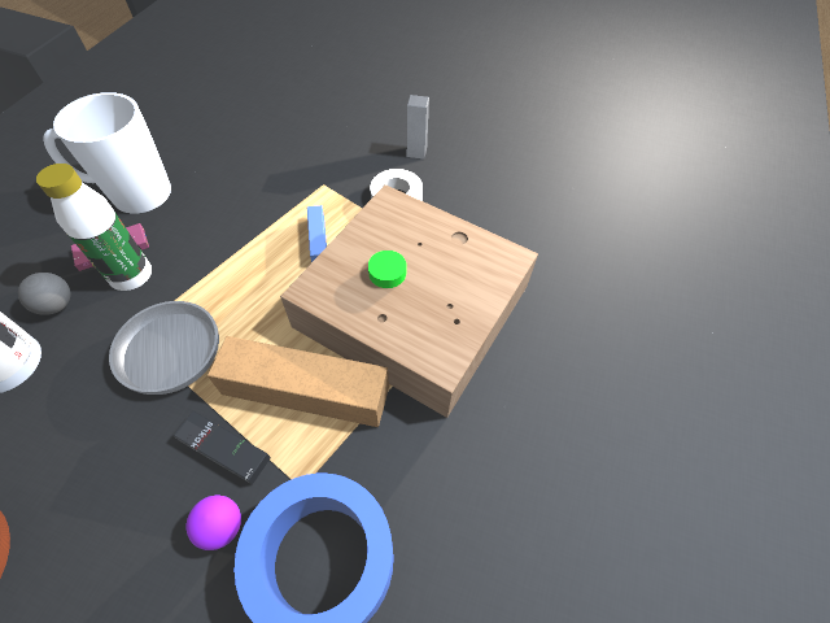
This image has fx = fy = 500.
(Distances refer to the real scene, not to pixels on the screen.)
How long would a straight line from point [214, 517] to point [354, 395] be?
13.9 cm

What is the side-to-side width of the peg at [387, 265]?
3.6 cm

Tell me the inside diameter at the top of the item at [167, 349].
9.5 cm

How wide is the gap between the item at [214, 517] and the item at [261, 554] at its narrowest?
1.3 cm

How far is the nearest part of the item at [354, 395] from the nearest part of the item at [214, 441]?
2.6 cm

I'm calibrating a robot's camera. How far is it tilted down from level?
57 degrees

